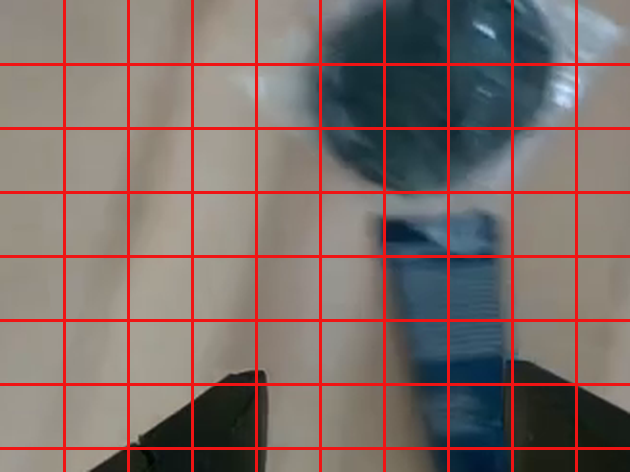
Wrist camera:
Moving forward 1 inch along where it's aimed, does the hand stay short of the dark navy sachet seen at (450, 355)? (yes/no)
yes

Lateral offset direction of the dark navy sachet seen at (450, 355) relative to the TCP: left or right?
right

